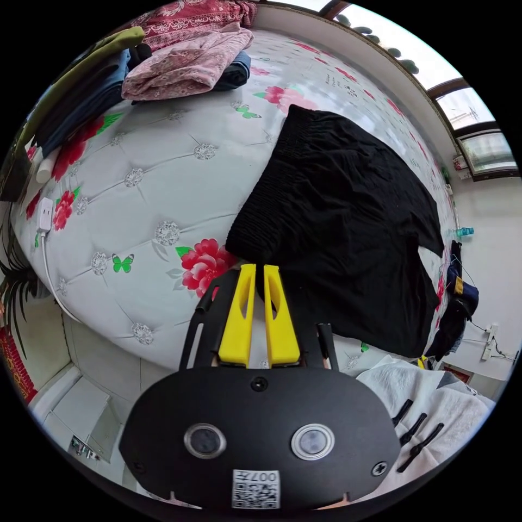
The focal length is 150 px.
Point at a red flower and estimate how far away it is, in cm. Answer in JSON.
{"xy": [203, 263], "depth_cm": 18.5}
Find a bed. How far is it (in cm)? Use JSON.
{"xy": [141, 179], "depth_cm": 15.9}
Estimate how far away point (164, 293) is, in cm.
17.0
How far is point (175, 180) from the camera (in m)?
0.173
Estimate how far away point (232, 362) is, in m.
0.061
